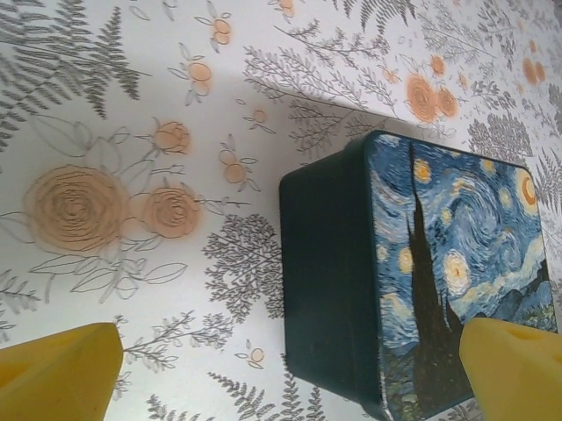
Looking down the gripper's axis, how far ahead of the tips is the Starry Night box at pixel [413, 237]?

67mm

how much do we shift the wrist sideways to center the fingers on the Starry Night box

57mm to the right

